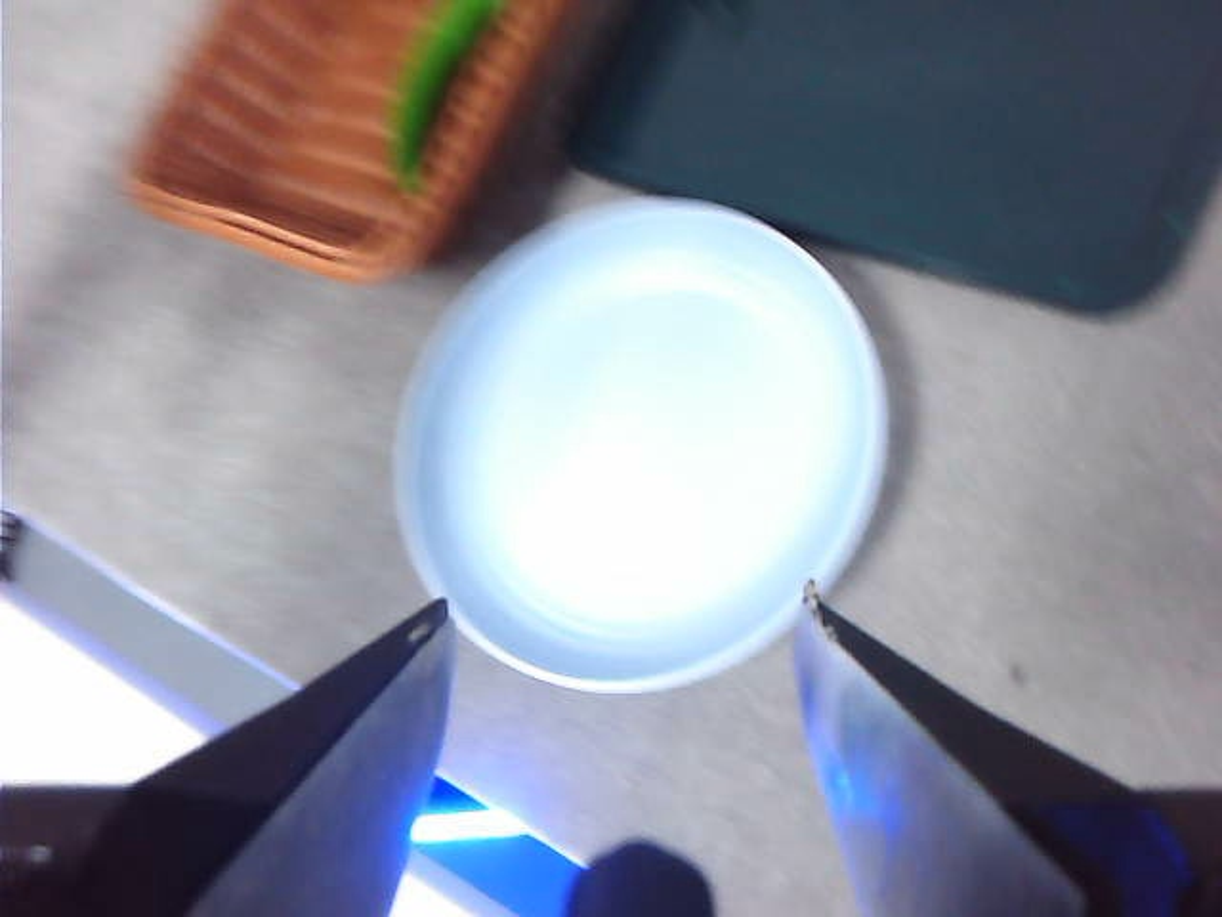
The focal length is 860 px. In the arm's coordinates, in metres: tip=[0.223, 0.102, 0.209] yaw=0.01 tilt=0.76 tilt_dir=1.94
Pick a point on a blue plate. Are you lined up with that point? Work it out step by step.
Blue plate: at (638, 440)
Where the gripper would land if it went straight down: (796, 698)
Error right in the image ~ -0.059 m
Error up in the image ~ 0.106 m
Image right, in the arm's axes = (cos(yaw), sin(yaw)) = (cos(0.01), sin(0.01)) = (1.000, 0.010)
Image up, in the arm's axes = (-sin(yaw), cos(yaw)) = (-0.010, 1.000)
Move = error right * image right + error up * image up = -0.059 * (1.000, 0.010) + 0.106 * (-0.010, 1.000) = (-0.060, 0.105) m
New position = tip + move = (0.223, 0.102) + (-0.060, 0.105) = (0.163, 0.207) m
Length of the move = sqrt((-0.060)**2 + 0.105**2) = 0.121 m
Lined up (within 0.02 m)? 0.121 >= 0.02, so no
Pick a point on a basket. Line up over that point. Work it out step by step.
Basket: at (327, 151)
Where the gripper would land if it went straight down: (796, 698)
Error right in the image ~ -0.230 m
Error up in the image ~ 0.284 m
Image right, in the arm's axes = (cos(yaw), sin(yaw)) = (cos(0.01), sin(0.01)) = (1.000, 0.010)
Image up, in the arm's axes = (-sin(yaw), cos(yaw)) = (-0.010, 1.000)
Move = error right * image right + error up * image up = -0.230 * (1.000, 0.010) + 0.284 * (-0.010, 1.000) = (-0.233, 0.282) m
New position = tip + move = (0.223, 0.102) + (-0.233, 0.282) = (-0.010, 0.384) m
Length of the move = sqrt((-0.233)**2 + 0.282**2) = 0.366 m
Already lined up (within 0.02 m)? 0.366 >= 0.02, so no
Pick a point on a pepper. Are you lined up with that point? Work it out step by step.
Pepper: at (436, 67)
Where the gripper would land if it went straight down: (796, 698)
Error right in the image ~ -0.144 m
Error up in the image ~ 0.283 m
Image right, in the arm's axes = (cos(yaw), sin(yaw)) = (cos(0.01), sin(0.01)) = (1.000, 0.010)
Image up, in the arm's axes = (-sin(yaw), cos(yaw)) = (-0.010, 1.000)
Move = error right * image right + error up * image up = -0.144 * (1.000, 0.010) + 0.283 * (-0.010, 1.000) = (-0.147, 0.282) m
New position = tip + move = (0.223, 0.102) + (-0.147, 0.282) = (0.076, 0.384) m
Length of the move = sqrt((-0.147)**2 + 0.282**2) = 0.318 m
Lined up (within 0.02 m)? 0.318 >= 0.02, so no
